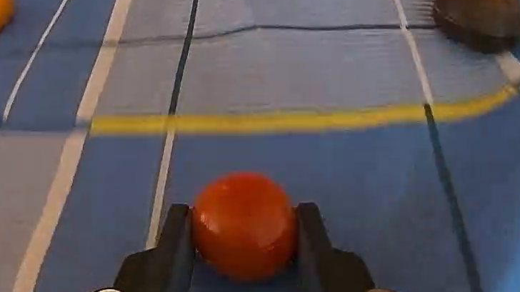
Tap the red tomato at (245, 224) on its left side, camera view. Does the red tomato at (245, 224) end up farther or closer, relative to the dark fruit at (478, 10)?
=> closer
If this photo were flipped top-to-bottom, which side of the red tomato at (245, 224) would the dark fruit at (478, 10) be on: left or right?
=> right
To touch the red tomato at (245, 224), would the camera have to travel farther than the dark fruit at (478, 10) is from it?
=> no
